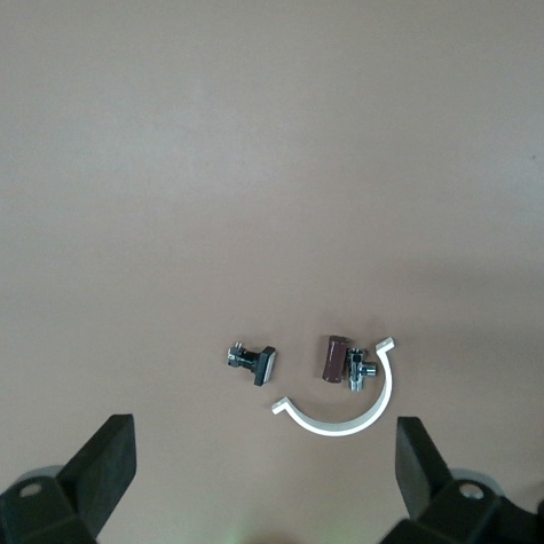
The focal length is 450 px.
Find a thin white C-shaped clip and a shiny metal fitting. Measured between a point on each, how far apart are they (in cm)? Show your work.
Thin white C-shaped clip: pixel (336, 427), depth: about 64.5 cm
Shiny metal fitting: pixel (356, 370), depth: about 62.0 cm
Difference in the image plane: about 9.3 cm
Depth difference = 64.5 - 62.0 = 2.5 cm
Distance = sqrt(difference in the image plane^2 + depth difference^2) = sqrt(9.3^2 + 2.5^2) = 9.6 cm
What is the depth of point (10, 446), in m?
0.701
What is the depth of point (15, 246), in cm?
64.6
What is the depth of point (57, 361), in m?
0.672
